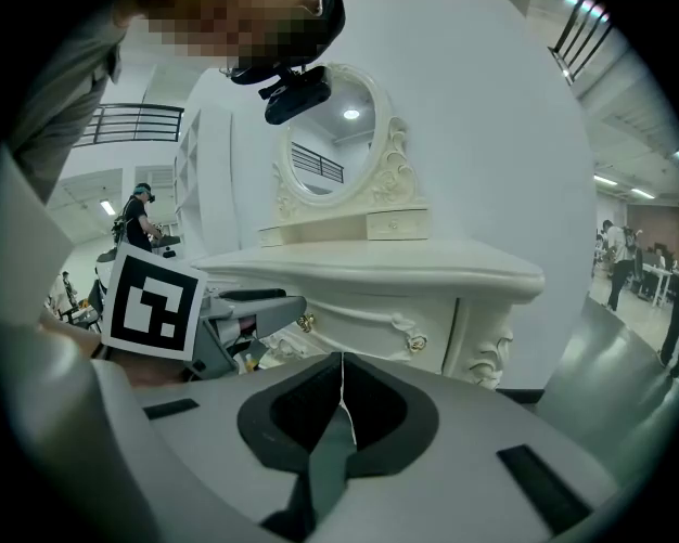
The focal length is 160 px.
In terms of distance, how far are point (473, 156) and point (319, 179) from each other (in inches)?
23.14

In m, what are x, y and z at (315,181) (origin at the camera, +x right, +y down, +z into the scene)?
(-0.109, -0.401, 0.680)

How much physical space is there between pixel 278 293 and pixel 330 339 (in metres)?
0.106

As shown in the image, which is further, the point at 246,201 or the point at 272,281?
the point at 246,201

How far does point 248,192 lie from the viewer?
2.928ft

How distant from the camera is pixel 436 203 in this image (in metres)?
0.456

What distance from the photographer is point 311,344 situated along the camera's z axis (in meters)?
0.275

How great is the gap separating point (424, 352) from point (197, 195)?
5.300 ft

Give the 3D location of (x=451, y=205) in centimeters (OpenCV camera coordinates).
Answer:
(34.8, -20.7, 43.5)

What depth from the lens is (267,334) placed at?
0.522 ft

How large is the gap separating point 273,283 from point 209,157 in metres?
1.196

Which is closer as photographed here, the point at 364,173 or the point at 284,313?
the point at 284,313

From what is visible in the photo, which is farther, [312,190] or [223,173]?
[223,173]

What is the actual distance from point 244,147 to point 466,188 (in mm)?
1210

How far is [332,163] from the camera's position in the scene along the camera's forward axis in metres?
0.615

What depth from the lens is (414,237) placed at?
0.400 meters

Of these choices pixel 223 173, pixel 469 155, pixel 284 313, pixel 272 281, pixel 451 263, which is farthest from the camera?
pixel 223 173

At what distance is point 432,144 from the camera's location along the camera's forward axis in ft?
1.351

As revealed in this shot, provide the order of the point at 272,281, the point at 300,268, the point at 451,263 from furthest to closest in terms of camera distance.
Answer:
the point at 272,281, the point at 300,268, the point at 451,263

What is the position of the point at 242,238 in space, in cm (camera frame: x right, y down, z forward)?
(-66.8, -22.5, 103.6)

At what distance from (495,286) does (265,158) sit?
106.0 centimetres

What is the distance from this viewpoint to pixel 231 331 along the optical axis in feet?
0.406

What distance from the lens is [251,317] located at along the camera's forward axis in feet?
0.470
